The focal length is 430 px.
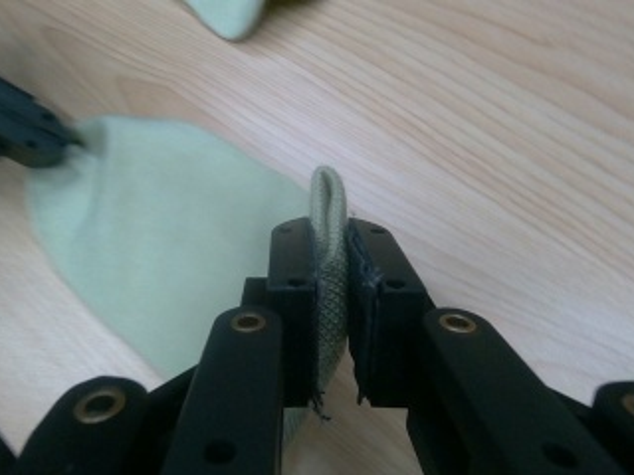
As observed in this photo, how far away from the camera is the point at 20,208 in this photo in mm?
166

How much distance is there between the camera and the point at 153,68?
195 millimetres

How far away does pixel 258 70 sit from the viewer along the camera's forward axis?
7.60 inches

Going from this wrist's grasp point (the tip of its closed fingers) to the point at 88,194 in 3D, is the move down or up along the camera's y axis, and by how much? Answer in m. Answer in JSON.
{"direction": "up", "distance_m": 0.023}

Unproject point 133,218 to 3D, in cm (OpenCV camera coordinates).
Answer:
(-6.9, -0.7, 15.7)

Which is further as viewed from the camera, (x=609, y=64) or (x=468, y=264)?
(x=609, y=64)

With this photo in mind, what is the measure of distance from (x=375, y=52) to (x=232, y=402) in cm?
18.0

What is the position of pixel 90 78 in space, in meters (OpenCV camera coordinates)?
(-0.106, -0.075, 0.193)

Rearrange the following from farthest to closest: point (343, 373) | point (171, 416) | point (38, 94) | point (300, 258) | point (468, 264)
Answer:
point (38, 94)
point (468, 264)
point (343, 373)
point (300, 258)
point (171, 416)

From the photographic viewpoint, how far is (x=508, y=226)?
0.161 metres

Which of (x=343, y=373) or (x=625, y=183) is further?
(x=625, y=183)

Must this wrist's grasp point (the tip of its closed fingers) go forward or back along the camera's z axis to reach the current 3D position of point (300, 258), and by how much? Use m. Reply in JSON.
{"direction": "back", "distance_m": 0.025}

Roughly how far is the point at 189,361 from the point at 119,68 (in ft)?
0.467

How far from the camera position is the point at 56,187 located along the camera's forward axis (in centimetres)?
16.8

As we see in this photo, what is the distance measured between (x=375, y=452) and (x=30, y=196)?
162mm

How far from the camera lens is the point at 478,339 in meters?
0.070

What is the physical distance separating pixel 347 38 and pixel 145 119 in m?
0.099

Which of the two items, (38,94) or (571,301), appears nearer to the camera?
(571,301)

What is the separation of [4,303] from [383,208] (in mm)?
145

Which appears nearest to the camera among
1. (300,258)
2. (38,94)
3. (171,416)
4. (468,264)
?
(171,416)

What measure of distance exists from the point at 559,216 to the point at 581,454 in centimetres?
13.2

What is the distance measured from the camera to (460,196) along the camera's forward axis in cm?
16.6

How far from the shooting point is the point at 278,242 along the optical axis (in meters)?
0.095

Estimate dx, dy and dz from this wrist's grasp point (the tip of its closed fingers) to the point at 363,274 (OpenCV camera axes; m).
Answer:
(0.009, 0.001, -0.026)

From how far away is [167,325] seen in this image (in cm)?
14.4

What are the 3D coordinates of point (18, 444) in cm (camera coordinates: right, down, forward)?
(-9.6, 6.7, 13.1)

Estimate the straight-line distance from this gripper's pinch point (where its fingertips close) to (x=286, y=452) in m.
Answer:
0.061
